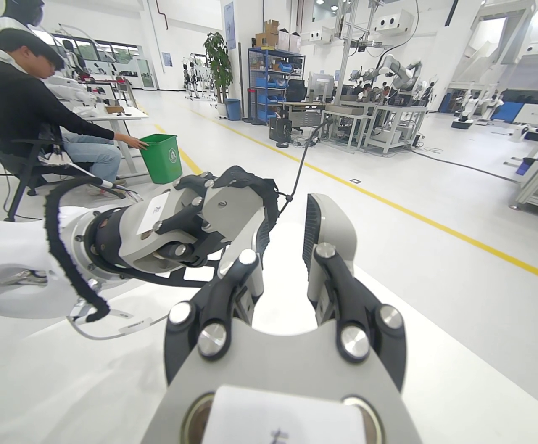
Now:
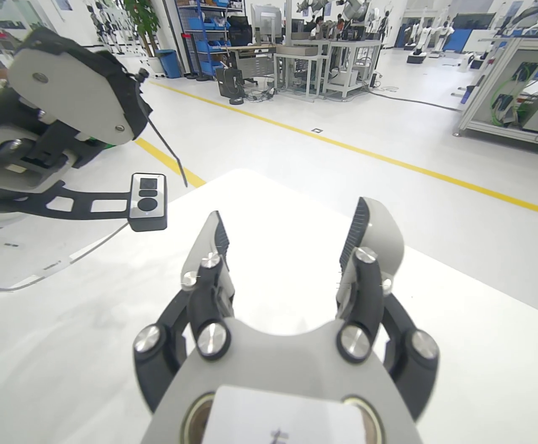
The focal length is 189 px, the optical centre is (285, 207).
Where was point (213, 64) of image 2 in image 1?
[268, 113]
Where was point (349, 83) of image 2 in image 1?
[392, 141]
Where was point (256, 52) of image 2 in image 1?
[307, 107]
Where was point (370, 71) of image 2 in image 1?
[413, 132]
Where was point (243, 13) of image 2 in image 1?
[301, 77]
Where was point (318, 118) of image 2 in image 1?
[358, 169]
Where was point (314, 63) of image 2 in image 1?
[358, 121]
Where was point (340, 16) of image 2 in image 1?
[385, 83]
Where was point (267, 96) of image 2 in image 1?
[310, 143]
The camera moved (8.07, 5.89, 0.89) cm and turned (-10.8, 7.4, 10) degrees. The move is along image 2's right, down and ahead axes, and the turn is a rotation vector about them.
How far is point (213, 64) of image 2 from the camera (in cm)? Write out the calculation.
In image 1: (268, 113)
Lens distortion: small
With the camera's turn undone = (268, 113) rotated by (10.8, -7.4, -10) degrees = (217, 68)
Shift in x = 217 - 213 = 4 px, too small to triangulate
Depth ≈ 405.7 cm
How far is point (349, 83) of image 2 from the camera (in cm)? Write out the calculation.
In image 1: (392, 141)
Lens distortion: small
With the camera's turn undone = (392, 141) rotated by (10.8, -7.4, -10) degrees = (354, 87)
Shift in x = 354 - 349 = 5 px, too small to triangulate
Depth ≈ 339.3 cm
